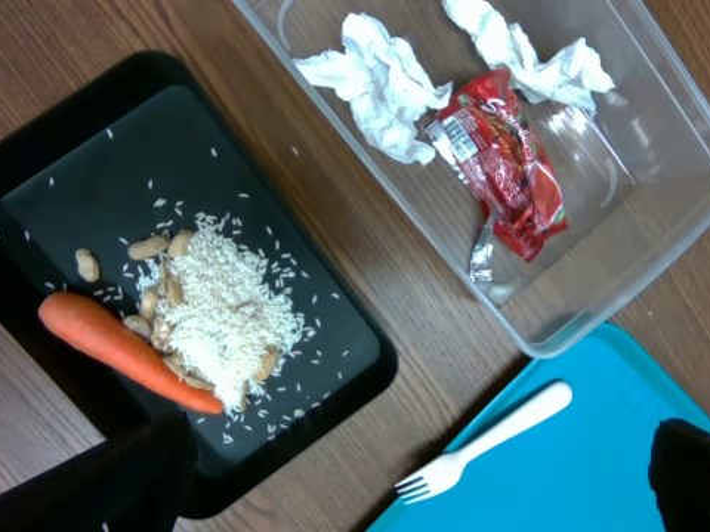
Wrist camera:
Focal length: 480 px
| lateral and vertical TCP move to the red wrapper at (484, 138) | 4 cm to the right, then 0 cm up. |
| lateral correction for the black tray at (135, 145) | 20 cm to the left. |
| gripper approach offset of the red wrapper at (484, 138) | 28 cm. |
